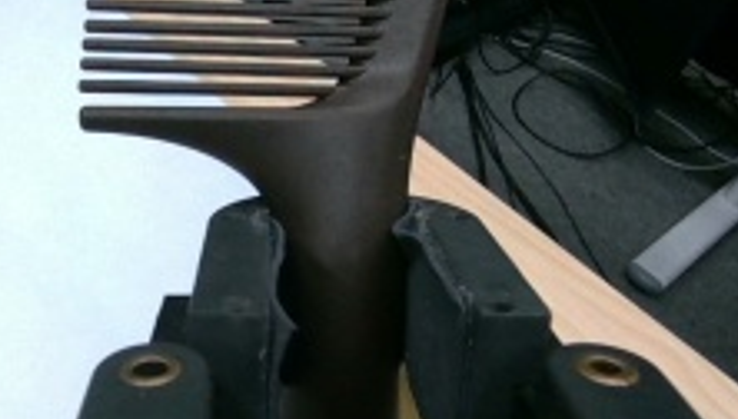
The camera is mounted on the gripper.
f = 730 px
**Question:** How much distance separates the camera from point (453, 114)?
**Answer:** 61.3 in.

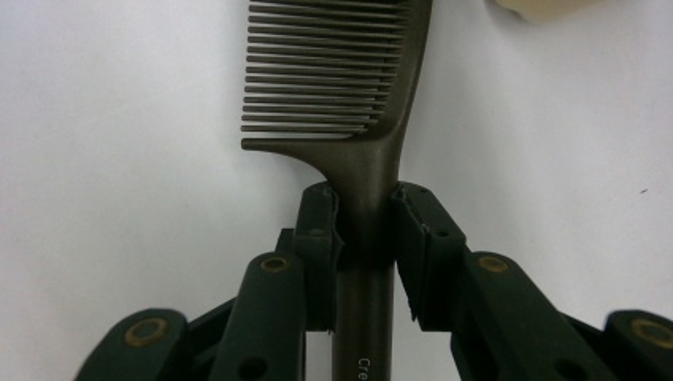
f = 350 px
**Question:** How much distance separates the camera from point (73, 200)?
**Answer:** 4.1 in.

